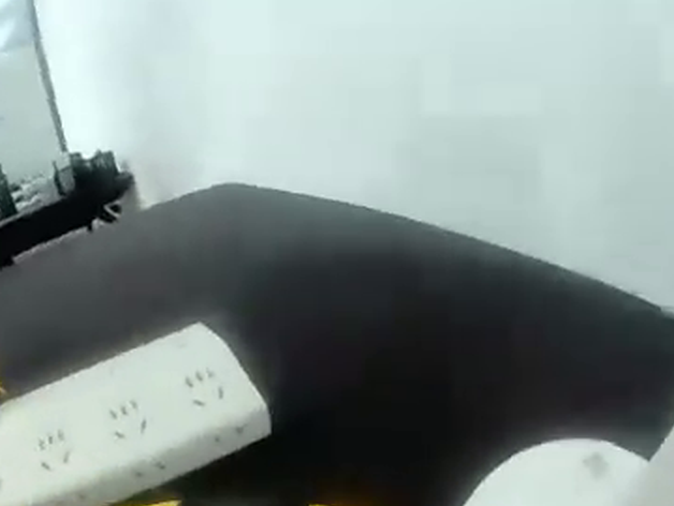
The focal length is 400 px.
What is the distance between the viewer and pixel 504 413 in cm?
20.4

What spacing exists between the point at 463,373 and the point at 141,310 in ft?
0.926

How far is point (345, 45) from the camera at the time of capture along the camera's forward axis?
488 mm

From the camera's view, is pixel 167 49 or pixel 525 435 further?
pixel 167 49

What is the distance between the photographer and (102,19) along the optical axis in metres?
0.992

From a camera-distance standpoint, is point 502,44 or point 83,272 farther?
point 83,272

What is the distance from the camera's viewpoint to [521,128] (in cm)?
37.5

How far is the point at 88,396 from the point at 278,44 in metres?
0.573

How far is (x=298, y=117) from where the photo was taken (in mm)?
608

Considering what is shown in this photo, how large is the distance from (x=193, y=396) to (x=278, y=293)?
0.542 feet

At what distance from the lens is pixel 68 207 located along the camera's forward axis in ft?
3.691

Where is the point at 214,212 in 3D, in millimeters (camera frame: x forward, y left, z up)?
(607, 191, 67)

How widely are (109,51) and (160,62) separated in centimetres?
41.3

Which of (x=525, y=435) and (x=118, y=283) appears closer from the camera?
(x=525, y=435)

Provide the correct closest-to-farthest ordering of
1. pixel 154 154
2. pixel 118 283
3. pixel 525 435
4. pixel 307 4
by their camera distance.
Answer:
pixel 525 435 < pixel 118 283 < pixel 307 4 < pixel 154 154

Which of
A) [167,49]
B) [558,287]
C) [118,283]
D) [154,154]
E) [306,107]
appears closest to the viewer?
[558,287]

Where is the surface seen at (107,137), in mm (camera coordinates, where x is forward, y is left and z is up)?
(1350, 872, 503)

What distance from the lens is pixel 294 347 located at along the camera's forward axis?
0.270 meters

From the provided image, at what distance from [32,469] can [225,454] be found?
0.106 metres

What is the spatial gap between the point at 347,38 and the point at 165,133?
684 mm

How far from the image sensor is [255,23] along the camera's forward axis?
1.908 ft

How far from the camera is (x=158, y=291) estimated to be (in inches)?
14.43

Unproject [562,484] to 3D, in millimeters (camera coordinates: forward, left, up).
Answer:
(141, -114, -97)
